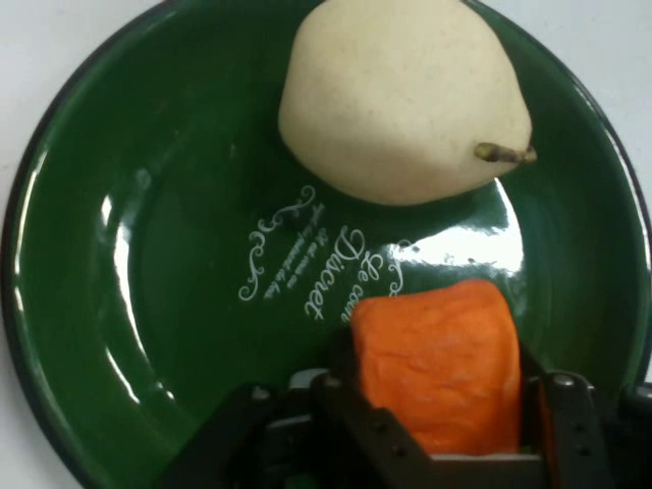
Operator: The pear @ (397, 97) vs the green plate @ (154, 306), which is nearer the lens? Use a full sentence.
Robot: From the camera's viewpoint, the closer of the pear @ (397, 97) and the green plate @ (154, 306) is the pear.
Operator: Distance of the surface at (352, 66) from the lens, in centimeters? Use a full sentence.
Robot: The camera sees the surface at (352, 66) at a depth of 19.5cm.
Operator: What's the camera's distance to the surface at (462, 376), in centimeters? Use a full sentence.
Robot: From the viewpoint of this photo, the surface at (462, 376) is 14.8cm away.
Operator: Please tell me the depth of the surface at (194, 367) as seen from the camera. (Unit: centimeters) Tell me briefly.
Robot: The surface at (194, 367) is at a depth of 22.3cm.
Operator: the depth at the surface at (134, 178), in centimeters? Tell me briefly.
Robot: The surface at (134, 178) lies at roughly 23.3cm from the camera.
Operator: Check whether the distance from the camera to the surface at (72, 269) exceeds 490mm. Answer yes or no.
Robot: No.
